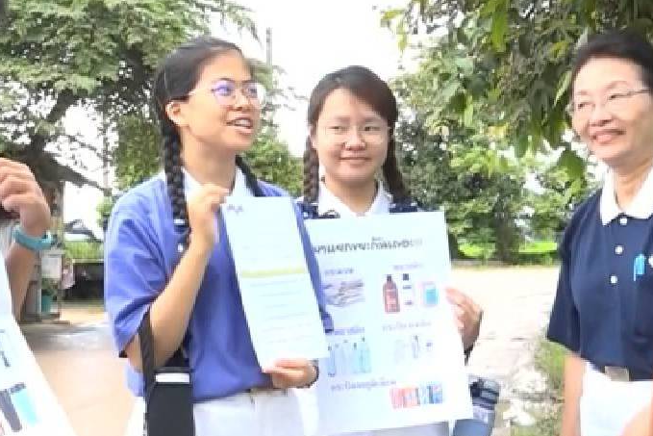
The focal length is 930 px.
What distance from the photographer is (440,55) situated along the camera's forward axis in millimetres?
4493

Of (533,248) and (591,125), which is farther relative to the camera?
(533,248)

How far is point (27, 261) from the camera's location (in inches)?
76.3

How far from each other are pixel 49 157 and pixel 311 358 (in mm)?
12834

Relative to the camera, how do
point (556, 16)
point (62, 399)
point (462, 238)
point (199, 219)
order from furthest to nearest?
point (462, 238)
point (62, 399)
point (556, 16)
point (199, 219)

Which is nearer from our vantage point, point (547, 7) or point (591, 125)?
point (591, 125)

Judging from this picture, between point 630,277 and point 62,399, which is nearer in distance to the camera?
point 630,277

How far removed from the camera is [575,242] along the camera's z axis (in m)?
2.66

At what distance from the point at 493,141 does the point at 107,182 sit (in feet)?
36.8

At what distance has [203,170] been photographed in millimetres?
2287

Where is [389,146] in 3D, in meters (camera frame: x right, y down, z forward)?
(0.19, -0.21, 2.81)

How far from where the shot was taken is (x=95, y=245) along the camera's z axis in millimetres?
20479

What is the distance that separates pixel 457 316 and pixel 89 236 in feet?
64.9

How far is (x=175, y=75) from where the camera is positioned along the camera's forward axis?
7.43 feet

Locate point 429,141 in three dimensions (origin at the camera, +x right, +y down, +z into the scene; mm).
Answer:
(2929, -2174, 26623)

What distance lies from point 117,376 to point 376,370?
7132 mm

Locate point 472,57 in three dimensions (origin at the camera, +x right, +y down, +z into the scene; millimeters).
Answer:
(652, -719, 4162)

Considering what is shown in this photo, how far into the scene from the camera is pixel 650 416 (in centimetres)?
121

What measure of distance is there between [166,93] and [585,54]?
113cm

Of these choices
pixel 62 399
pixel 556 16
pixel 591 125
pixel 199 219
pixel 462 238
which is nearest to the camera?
pixel 199 219

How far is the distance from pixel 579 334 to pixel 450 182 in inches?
1009

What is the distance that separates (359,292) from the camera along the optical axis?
8.16 ft

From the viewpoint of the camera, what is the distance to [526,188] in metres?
29.1
